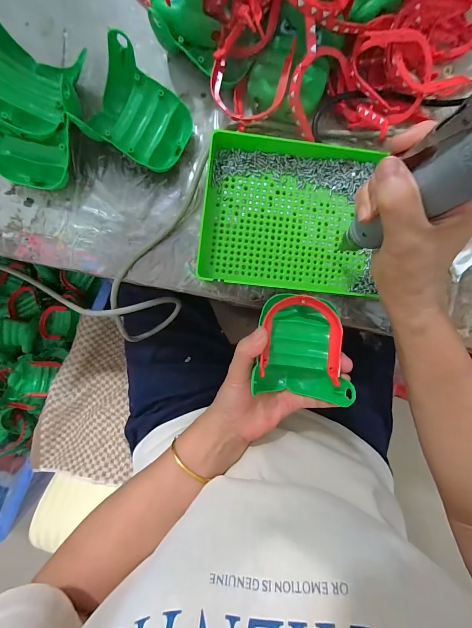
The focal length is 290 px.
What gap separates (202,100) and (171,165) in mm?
86

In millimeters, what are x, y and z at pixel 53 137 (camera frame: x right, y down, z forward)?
(-177, -172, 282)

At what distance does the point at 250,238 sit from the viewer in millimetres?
316

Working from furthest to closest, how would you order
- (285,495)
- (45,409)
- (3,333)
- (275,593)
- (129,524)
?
(3,333) → (45,409) → (129,524) → (285,495) → (275,593)

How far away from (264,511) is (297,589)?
0.175 ft

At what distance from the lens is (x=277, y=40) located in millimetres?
291

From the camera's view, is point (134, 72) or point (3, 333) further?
point (3, 333)

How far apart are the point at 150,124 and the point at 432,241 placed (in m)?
0.281

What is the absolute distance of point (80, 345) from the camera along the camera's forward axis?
0.576 m

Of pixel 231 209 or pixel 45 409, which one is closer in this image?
pixel 231 209

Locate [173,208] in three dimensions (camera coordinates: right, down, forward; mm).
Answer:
(-69, -116, 319)

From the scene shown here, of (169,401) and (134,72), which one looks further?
(169,401)

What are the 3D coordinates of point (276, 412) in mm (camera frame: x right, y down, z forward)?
(42, 102, 299)

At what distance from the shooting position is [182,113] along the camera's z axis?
30.0 cm

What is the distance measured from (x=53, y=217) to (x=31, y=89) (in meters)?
0.114

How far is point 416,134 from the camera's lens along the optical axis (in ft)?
0.564

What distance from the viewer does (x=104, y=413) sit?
54.9 cm

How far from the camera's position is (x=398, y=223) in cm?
18.1

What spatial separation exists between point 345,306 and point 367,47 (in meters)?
0.264

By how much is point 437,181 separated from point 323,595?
0.816 feet

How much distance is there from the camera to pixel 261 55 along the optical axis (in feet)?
0.981

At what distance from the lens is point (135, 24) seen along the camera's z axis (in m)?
0.319

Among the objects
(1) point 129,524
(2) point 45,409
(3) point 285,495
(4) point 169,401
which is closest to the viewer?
(3) point 285,495
